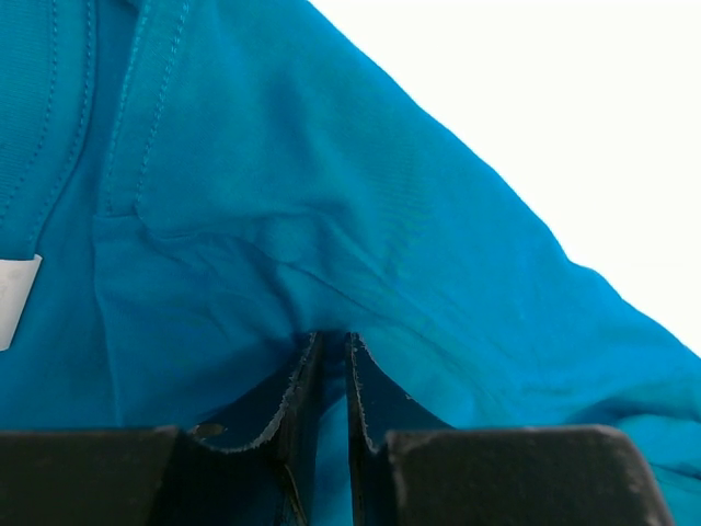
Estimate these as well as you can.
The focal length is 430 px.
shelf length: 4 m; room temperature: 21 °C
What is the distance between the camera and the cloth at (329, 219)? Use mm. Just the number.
147

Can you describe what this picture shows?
A dark two-fingered gripper is over a blue garment with stitched seams, lying on a bright white surface.

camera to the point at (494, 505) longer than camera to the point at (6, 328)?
No.

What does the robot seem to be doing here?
Handling a piece of clothing

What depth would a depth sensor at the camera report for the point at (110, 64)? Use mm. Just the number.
116

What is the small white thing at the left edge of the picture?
A white label or tag

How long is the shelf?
4 m

